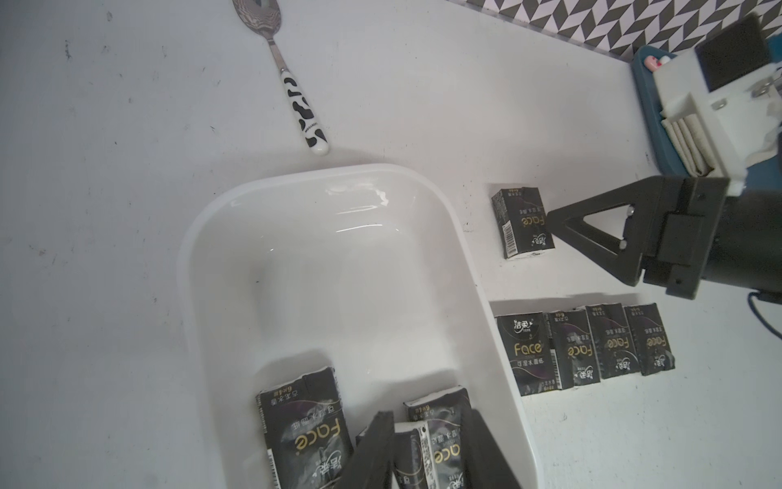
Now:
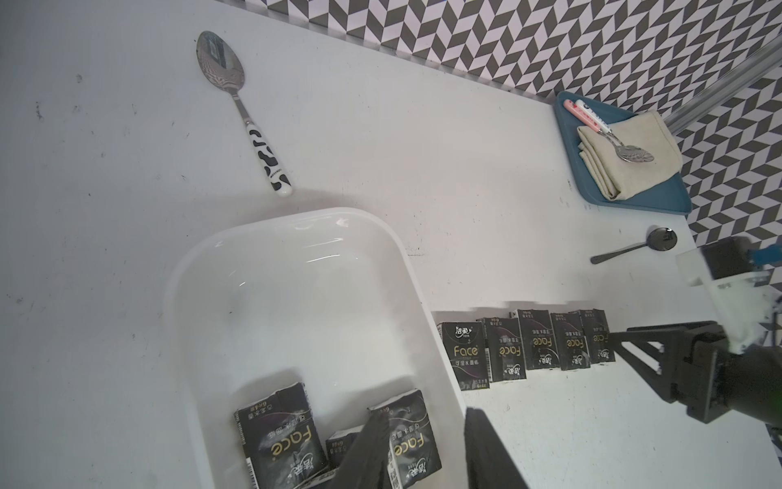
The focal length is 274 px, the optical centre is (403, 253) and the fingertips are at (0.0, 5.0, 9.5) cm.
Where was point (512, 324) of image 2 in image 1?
[580, 319]
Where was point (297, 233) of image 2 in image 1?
[332, 195]
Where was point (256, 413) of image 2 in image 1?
[280, 399]
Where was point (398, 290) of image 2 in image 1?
[447, 269]
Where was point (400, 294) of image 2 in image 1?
[447, 274]
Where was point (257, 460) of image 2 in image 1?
[279, 453]
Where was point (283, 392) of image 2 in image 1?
[310, 376]
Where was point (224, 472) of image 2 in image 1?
[243, 463]
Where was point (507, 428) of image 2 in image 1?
[562, 441]
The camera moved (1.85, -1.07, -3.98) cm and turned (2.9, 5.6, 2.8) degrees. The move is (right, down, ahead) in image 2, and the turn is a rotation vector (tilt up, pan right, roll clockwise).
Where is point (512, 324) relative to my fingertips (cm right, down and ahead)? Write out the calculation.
In image 1: (580, 319)
Lens distortion: small
Corrected for the turn = (580, 319) rotated by (-2.9, -5.6, -2.8) degrees = (549, 322)
Shift in x = 549 − 512 = 37 px
Pixels from centre = 549 − 403 = 146 px
Depth = (focal length × move right − pixels from centre × move ahead) / shift = (274 × 1.85 − 146 × (-3.98)) / 37 = (506.9 − (-581.08)) / 37 = 1087.98 / 37 = 29.4 cm
Right of the camera ≈ 11.7 cm
Down from the camera ≈ 7.2 cm
Offset = (right, down, depth) − fingertips = (11.7, 7.2, 29.4) − (0.0, 5.0, 9.5) = (11.7, 2.2, 19.9) cm
Would the fingertips close on that exact spot? no
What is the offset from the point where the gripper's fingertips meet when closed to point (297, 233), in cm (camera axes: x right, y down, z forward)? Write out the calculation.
In image 1: (332, 195)
Lens distortion: small, but non-square pixels can throw off triangulation
Depth by eye ≈ 23.2 cm
Right of the camera = (x − centre x) × depth / focal length = (297 − 403) × 23.2 / 274 = -9.0 cm
Down from the camera = (y − centre y) × depth / focal length = (233 − 253) × 23.2 / 274 = -1.7 cm
Offset = (right, down, depth) − fingertips = (-9.0, -1.7, 23.2) − (0.0, 5.0, 9.5) = (-9.0, -6.7, 13.7) cm
Would the fingertips close on that exact spot? no
